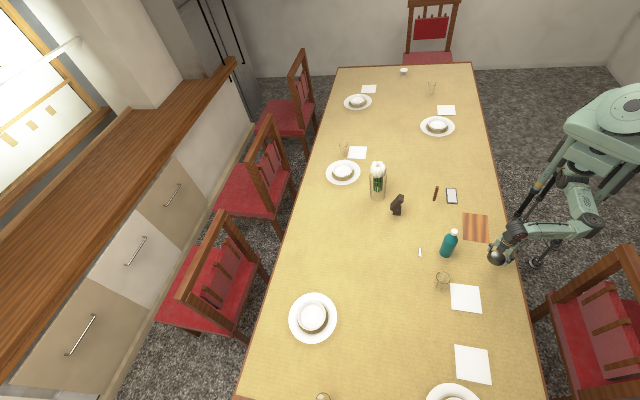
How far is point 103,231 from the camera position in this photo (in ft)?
6.35

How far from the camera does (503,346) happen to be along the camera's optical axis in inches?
50.98

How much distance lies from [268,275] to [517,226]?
174.4cm

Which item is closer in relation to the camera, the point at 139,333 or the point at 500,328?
the point at 500,328

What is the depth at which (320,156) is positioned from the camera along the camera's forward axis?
2.26 m

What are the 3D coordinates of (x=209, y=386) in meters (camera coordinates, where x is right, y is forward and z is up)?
(-0.794, 2.034, -1.340)

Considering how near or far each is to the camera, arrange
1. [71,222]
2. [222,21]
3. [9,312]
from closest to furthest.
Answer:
[9,312] < [71,222] < [222,21]

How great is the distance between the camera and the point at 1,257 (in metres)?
1.88

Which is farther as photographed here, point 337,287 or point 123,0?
point 123,0

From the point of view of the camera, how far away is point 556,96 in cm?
341.4

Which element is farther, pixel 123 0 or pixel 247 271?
pixel 123 0

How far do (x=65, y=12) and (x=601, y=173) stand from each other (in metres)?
3.71

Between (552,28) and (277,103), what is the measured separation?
3.47m

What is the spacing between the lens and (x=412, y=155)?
6.960 ft

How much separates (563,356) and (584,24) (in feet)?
12.88

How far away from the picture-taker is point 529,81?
144.44 inches

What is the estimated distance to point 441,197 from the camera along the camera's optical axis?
1.85 metres

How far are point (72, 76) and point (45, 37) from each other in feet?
1.31

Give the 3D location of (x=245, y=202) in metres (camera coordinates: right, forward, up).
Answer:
(-0.627, 2.382, -0.021)

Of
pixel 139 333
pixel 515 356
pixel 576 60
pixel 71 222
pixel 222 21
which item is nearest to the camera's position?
pixel 515 356

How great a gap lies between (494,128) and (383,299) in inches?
108.04

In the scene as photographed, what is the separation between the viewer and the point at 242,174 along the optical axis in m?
2.60

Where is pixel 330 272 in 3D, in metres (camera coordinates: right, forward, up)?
(0.061, 1.640, -0.420)
